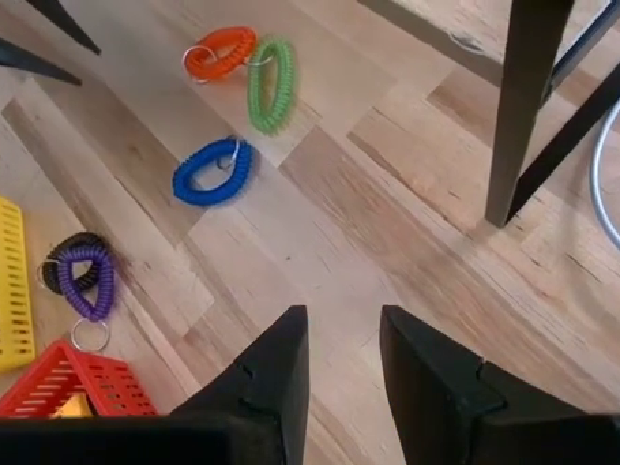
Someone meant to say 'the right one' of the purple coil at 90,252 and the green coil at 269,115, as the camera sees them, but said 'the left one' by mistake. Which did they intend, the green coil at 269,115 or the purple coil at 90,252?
the green coil
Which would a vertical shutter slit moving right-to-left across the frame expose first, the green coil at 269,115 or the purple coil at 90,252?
the green coil
